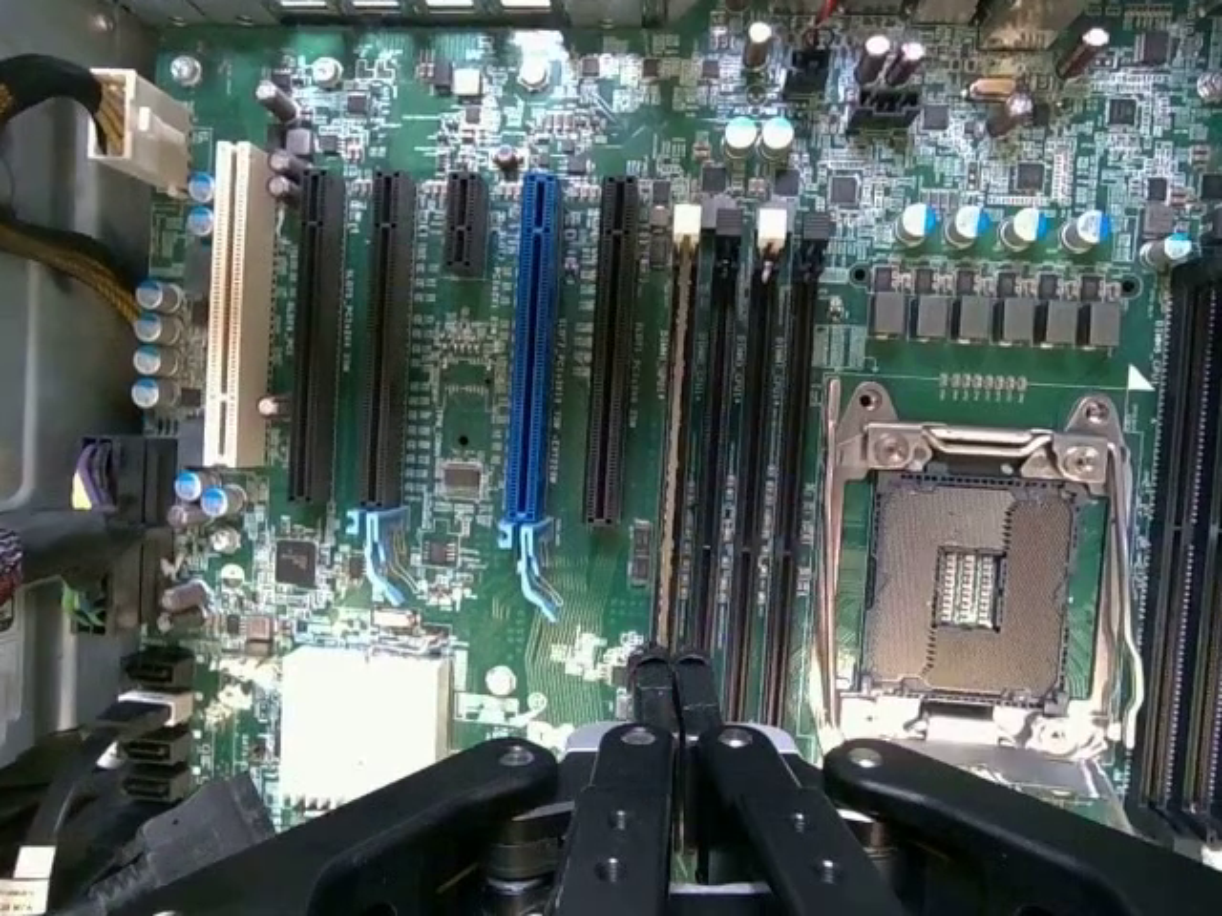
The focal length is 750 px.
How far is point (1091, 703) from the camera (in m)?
0.19
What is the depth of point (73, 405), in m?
0.20
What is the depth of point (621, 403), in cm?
19.8
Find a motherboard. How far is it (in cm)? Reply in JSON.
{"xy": [728, 333], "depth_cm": 19.5}
